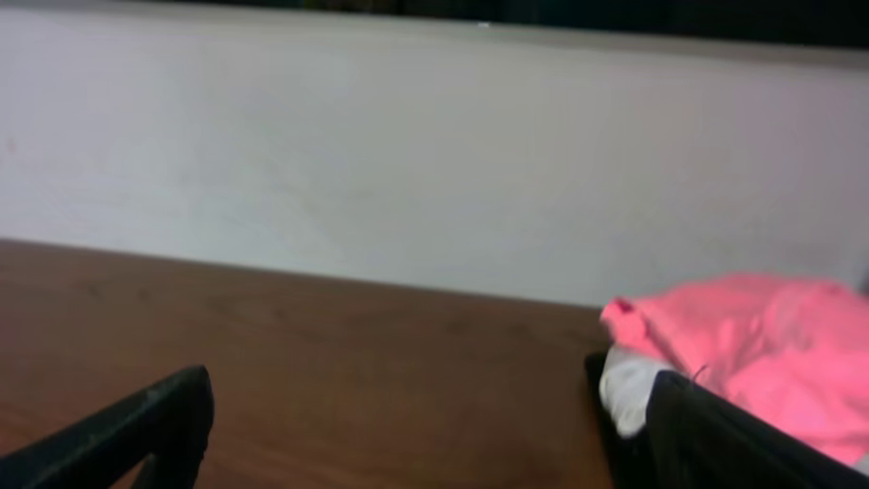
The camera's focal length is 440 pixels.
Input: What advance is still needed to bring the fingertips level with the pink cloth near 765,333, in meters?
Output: 0.181 m
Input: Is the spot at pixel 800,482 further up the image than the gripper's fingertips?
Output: no
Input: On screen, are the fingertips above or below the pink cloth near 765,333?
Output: below
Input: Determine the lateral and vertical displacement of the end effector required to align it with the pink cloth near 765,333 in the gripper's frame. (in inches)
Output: right by 9.1 in; down by 4.4 in
